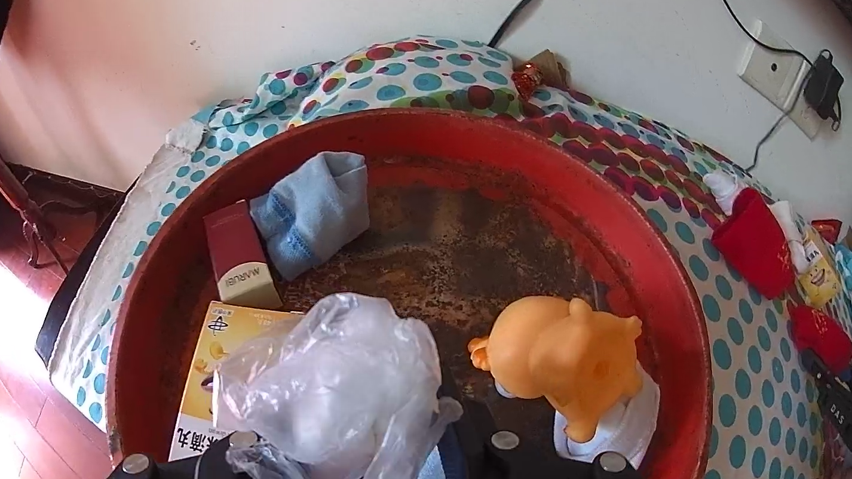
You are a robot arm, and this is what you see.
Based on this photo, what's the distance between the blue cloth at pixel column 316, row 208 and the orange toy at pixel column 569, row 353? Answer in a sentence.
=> The distance of the blue cloth at pixel column 316, row 208 from the orange toy at pixel column 569, row 353 is about 13.6 centimetres.
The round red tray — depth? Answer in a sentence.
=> Seen from the camera, the round red tray lies at a depth of 23.2 centimetres.
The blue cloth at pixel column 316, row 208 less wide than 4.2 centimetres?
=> No.
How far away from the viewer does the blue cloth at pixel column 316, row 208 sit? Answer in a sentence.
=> The camera is separated from the blue cloth at pixel column 316, row 208 by 18.5 centimetres.
